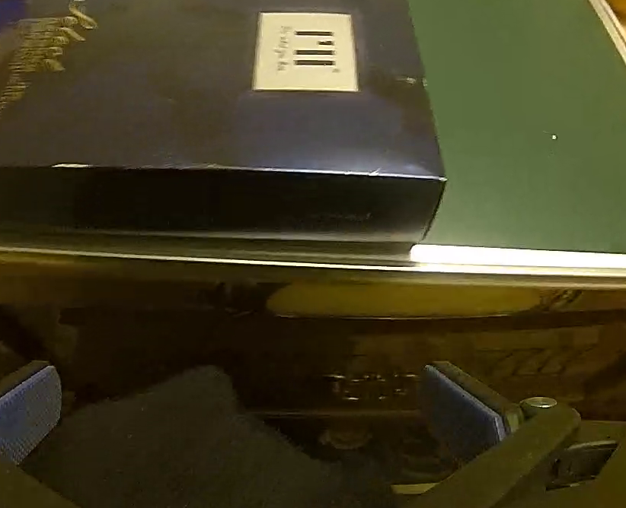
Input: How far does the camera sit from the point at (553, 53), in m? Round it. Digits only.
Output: 0.38
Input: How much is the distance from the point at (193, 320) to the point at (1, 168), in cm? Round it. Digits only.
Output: 20
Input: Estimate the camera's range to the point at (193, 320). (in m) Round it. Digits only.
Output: 0.40
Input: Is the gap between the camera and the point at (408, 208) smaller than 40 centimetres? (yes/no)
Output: yes
